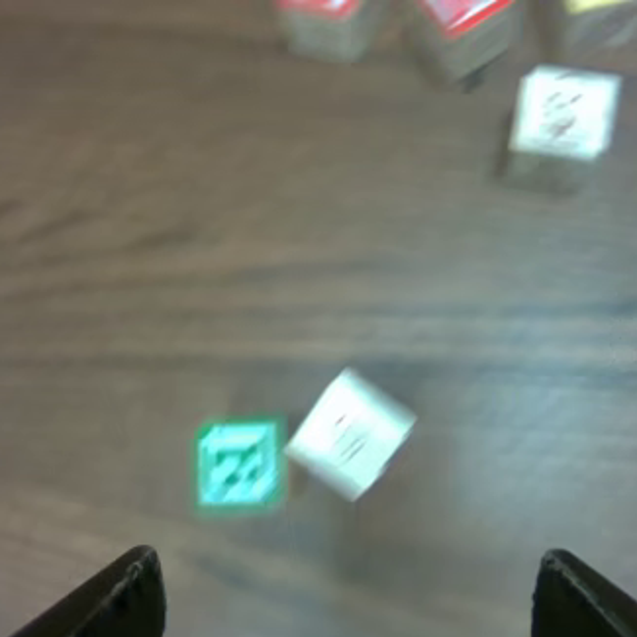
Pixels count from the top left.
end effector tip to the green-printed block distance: 127 millimetres
